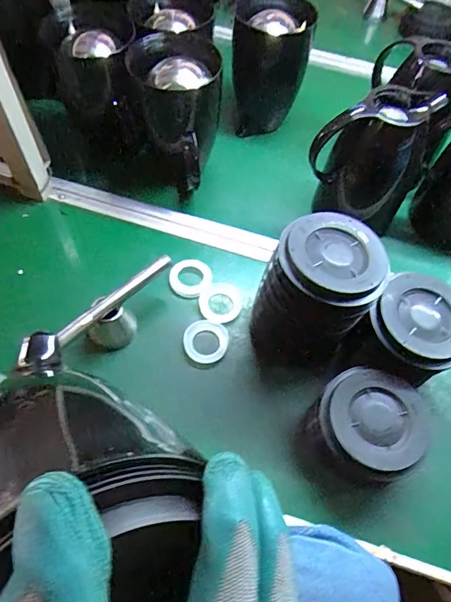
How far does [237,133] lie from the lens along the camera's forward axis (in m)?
0.796

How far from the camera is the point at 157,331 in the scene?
0.569 m

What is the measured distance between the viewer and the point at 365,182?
2.058 ft

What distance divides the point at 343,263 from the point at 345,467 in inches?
9.50

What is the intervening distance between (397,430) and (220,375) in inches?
8.55

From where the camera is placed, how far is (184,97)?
0.591 metres

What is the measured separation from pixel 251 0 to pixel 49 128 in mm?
417

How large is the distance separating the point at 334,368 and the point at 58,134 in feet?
2.161

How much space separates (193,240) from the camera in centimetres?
67.3

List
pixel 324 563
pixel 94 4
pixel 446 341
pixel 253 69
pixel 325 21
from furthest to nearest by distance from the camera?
pixel 325 21, pixel 253 69, pixel 94 4, pixel 446 341, pixel 324 563

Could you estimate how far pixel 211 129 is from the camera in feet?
2.112

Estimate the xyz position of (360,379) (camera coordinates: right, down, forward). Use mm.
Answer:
(155, 91, 491)

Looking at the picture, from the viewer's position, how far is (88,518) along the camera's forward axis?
11.9 centimetres

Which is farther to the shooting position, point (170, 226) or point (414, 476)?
point (170, 226)

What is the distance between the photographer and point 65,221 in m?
0.666

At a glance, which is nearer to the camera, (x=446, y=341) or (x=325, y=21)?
(x=446, y=341)

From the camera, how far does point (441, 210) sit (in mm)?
669

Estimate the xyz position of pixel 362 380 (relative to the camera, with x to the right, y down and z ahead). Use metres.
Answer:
(0.157, 0.092, 0.490)

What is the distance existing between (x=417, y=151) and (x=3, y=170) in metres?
0.628

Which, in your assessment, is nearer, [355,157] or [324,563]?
[324,563]

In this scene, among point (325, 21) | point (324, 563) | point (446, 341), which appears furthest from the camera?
point (325, 21)

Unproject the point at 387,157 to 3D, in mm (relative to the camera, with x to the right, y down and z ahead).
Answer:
(225, -199, 598)

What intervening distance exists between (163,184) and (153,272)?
231 millimetres
